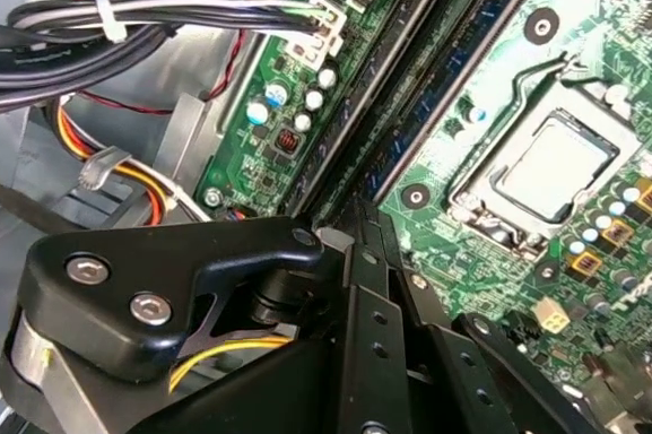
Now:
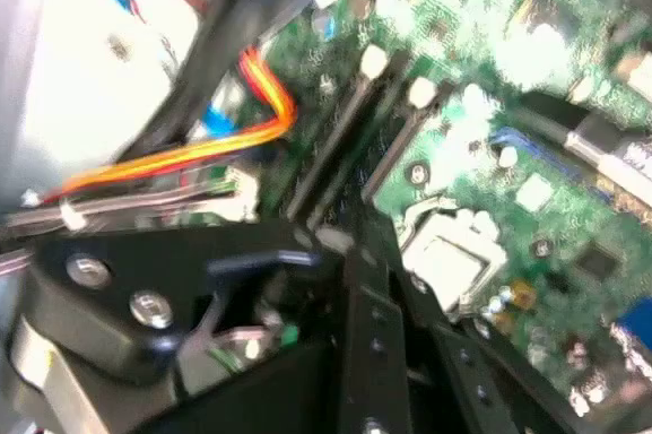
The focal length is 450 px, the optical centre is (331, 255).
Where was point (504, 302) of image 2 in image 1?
[629, 203]
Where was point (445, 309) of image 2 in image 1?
[555, 212]
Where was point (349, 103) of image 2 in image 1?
out of view
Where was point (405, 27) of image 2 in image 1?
out of view
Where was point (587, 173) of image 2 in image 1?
out of view
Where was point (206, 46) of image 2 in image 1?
out of view
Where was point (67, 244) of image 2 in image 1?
on the gripper
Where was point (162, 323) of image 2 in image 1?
on the gripper
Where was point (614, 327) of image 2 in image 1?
out of view
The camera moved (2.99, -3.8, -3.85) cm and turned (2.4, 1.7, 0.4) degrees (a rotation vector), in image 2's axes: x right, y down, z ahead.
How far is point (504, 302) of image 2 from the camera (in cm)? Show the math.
In image 1: (629, 203)
Lens distortion: small
Without the rotation = (629, 203) rotated by (-2.4, -1.7, -0.4) degrees = (609, 221)
Parallax in x = 609 - 504 = 105 px
Pixels from centre = 609 - 331 = 278 px
Depth = (focal length · move right - pixels from centre · move ahead) / parallax = (450 · 2.99 - 278 · (-3.85)) / 105 = (1345.5 - (-1070.3)) / 105 = 2415.8 / 105 = 23.0 cm
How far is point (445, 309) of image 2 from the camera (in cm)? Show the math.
In image 1: (555, 212)
Lens distortion: small
Without the rotation = (555, 212) rotated by (-2.4, -1.7, -0.4) degrees = (538, 230)
Parallax in x = 538 - 445 = 93 px
Pixels from centre = 538 - 331 = 207 px
Depth = (focal length · move right - pixels from centre · move ahead) / parallax = (450 · 2.99 - 207 · (-3.85)) / 93 = (1345.5 - (-796.95)) / 93 = 2142.45 / 93 = 23.0 cm
